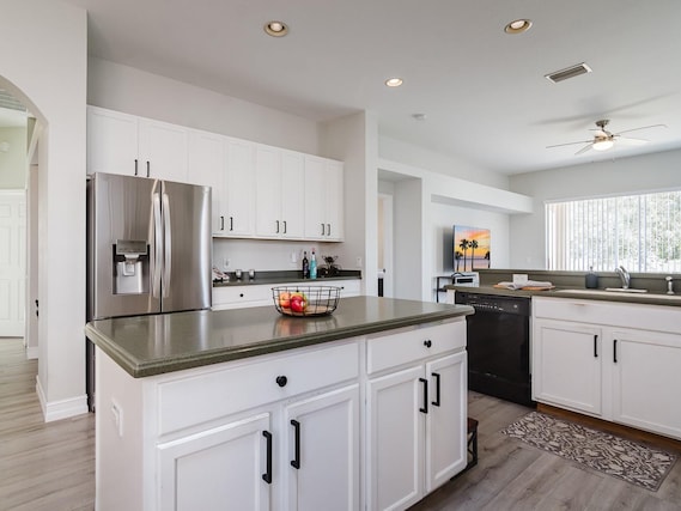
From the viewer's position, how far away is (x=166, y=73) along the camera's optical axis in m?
3.61

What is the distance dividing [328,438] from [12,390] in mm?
3365

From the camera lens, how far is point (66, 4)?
2.58 meters

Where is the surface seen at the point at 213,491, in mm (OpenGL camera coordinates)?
(-365, -676, -1085)

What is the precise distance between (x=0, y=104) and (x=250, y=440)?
5.59m

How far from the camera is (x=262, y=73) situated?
11.9ft

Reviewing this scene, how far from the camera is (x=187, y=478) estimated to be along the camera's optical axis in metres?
1.04

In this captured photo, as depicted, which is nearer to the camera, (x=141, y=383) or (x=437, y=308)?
(x=141, y=383)

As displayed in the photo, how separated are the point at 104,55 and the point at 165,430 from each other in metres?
3.54

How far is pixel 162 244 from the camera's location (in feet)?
9.58

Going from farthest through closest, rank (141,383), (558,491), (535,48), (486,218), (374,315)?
(486,218)
(535,48)
(558,491)
(374,315)
(141,383)

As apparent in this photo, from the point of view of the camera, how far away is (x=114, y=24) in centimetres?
281

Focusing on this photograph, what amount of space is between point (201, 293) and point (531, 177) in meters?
7.34

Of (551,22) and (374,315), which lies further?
(551,22)

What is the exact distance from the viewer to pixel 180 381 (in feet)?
3.33

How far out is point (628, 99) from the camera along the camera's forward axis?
4394 mm

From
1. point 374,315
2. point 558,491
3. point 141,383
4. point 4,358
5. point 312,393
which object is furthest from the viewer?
point 4,358

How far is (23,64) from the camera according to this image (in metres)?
2.46

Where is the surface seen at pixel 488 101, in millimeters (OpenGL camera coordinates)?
(1666, 1740, -4387)

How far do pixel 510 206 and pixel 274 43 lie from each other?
5.81 m

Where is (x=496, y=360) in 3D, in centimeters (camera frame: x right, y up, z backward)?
(132, -89, -331)

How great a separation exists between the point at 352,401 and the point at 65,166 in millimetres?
2572

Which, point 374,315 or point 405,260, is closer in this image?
point 374,315
